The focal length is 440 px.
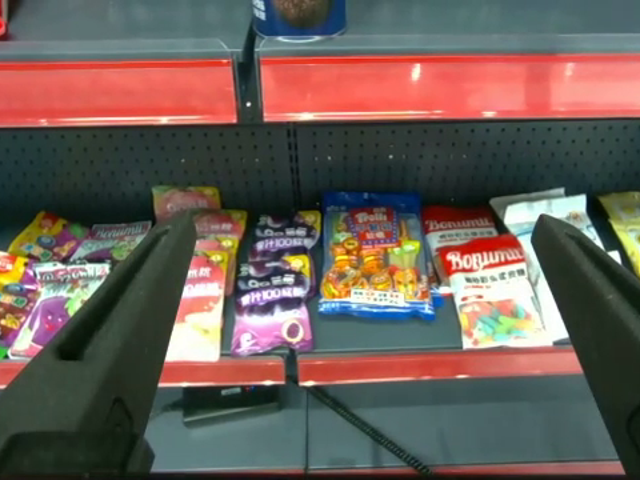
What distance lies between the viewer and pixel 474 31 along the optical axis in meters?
0.30

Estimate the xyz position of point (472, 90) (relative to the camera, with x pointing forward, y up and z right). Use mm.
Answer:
(284, 98, 101)

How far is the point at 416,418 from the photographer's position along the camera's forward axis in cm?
89.3

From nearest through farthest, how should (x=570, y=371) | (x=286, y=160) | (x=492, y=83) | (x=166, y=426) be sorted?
(x=492, y=83), (x=570, y=371), (x=286, y=160), (x=166, y=426)

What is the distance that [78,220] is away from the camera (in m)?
0.78

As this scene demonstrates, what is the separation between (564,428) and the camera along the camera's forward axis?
2.926ft

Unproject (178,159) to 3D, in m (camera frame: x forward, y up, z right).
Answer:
(0.713, 0.129, -0.227)

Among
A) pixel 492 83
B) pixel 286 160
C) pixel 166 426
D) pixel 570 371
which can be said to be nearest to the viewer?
pixel 492 83

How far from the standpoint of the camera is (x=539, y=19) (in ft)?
1.03

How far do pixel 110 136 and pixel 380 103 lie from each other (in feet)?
1.78

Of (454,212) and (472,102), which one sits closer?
(472,102)

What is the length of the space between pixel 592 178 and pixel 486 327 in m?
0.37

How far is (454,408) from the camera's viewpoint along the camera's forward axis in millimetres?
908

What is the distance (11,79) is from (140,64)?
0.289 ft

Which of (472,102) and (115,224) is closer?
(472,102)

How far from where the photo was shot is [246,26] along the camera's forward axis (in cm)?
30.8

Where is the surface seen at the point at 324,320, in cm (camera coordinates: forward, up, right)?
(60.6, -11.3, 0.8)

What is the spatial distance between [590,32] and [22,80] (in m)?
0.38

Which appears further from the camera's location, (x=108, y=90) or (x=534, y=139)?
(x=534, y=139)

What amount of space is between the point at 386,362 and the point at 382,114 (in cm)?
38.0

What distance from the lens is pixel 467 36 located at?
0.28 metres

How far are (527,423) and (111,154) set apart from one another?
0.95 metres

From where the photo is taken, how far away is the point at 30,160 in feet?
2.34
